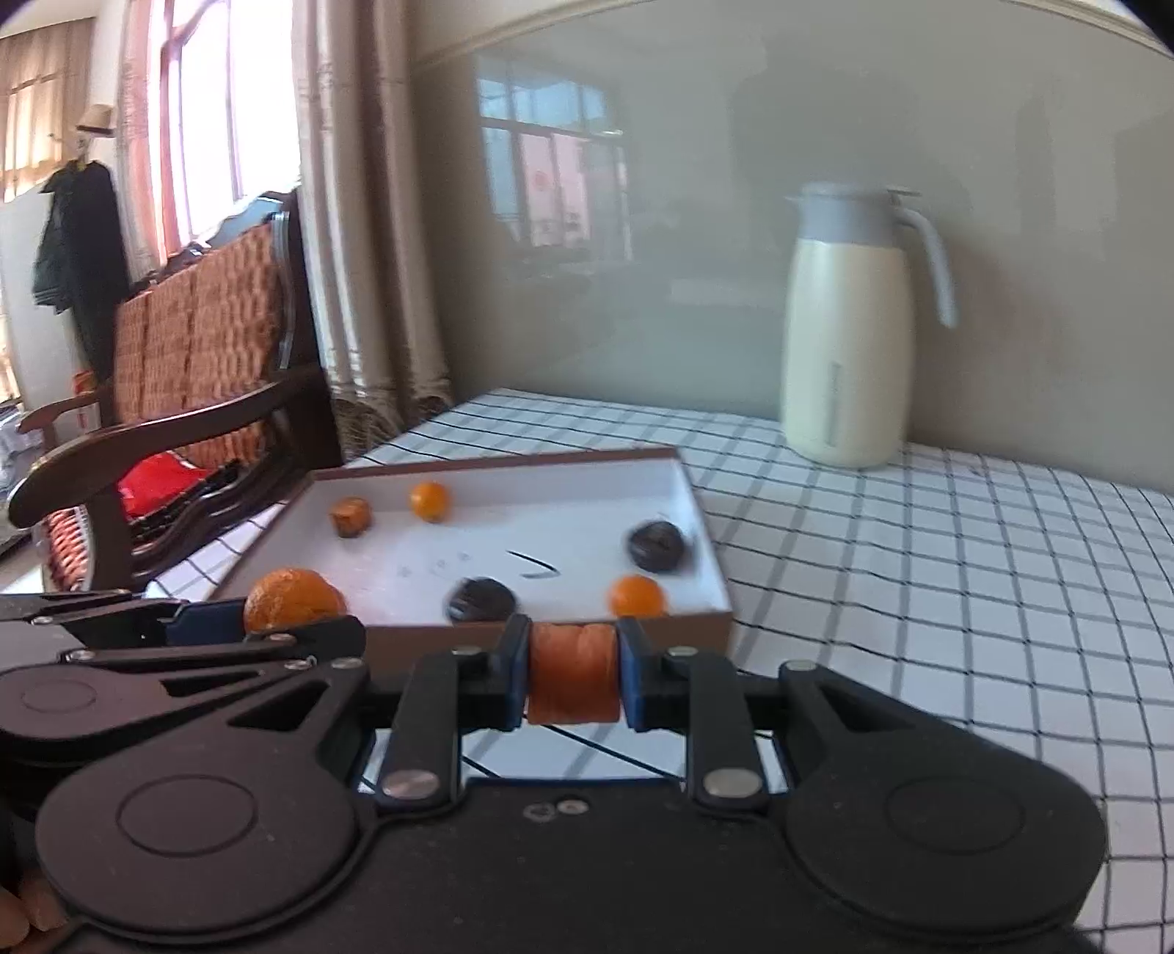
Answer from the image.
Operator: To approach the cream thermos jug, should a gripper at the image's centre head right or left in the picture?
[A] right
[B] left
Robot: A
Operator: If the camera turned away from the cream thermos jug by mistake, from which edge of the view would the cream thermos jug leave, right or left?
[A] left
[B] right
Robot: B
